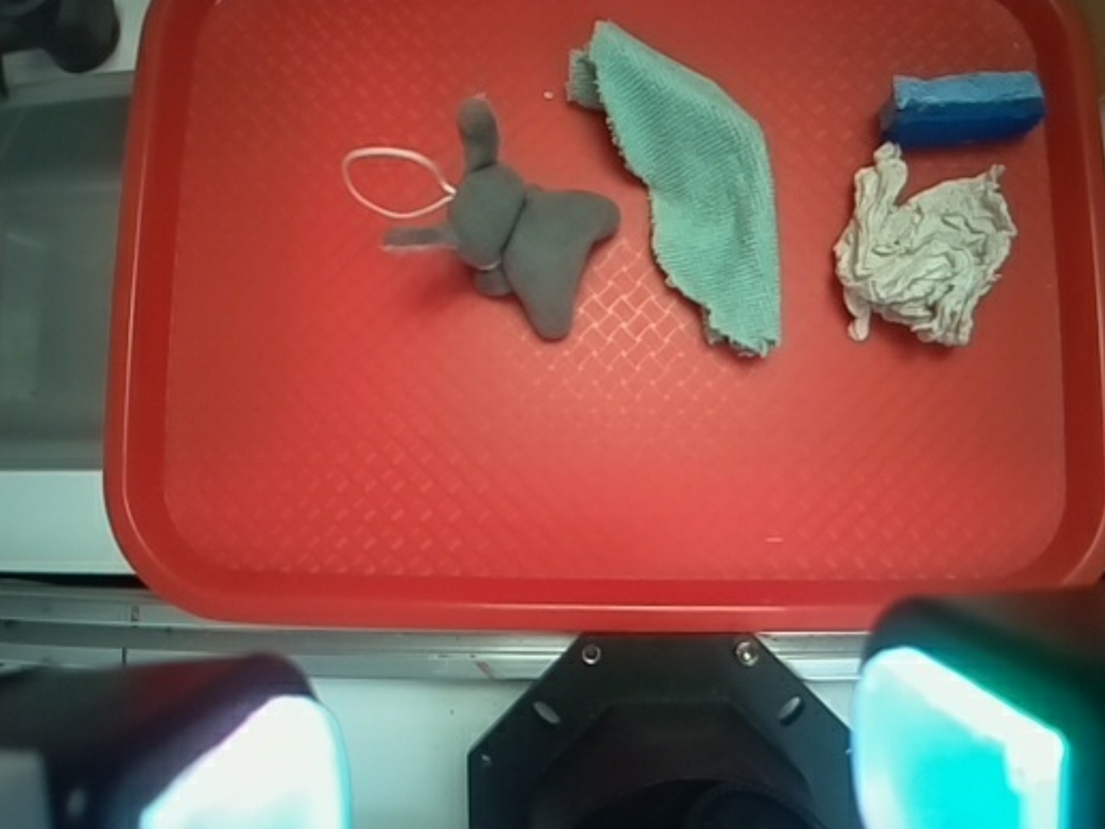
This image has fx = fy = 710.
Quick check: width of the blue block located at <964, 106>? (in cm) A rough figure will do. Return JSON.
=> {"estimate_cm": 3}
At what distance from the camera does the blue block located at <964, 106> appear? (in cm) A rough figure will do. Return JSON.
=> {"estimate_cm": 28}
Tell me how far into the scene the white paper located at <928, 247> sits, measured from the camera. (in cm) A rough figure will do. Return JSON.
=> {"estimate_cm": 28}
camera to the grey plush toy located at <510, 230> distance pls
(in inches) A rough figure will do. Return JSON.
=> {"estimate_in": 11}
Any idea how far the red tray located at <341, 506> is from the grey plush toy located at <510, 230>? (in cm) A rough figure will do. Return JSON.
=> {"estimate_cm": 13}
